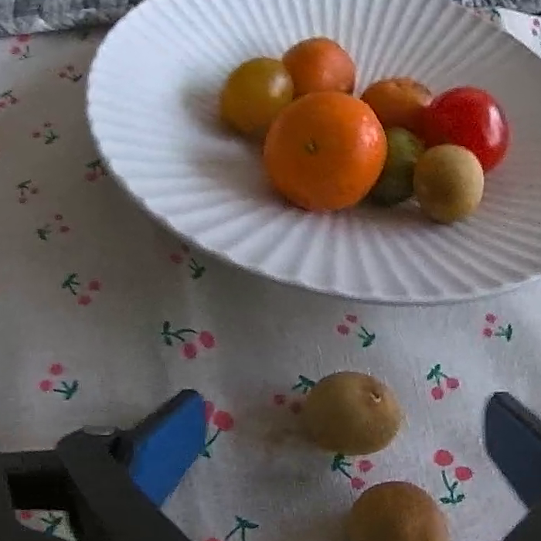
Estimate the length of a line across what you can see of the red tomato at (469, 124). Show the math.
True size ≈ 3.5 cm
Edge pixels: (427, 106), (508, 141)
Size in pixels = √((508 − 427)² + (141 − 106)²) = 88 px
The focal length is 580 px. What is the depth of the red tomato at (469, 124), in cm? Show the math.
Depth = focal length × true size / size in pixels = 580 × 3.5 / 88 = 23.1 cm
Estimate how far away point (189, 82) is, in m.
0.227
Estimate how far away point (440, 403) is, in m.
0.186
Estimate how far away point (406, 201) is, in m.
0.225
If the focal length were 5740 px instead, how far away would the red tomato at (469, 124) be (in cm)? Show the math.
Depth = focal length × true size / size in pixels = 5740 × 3.5 / 88 = 228.3 cm
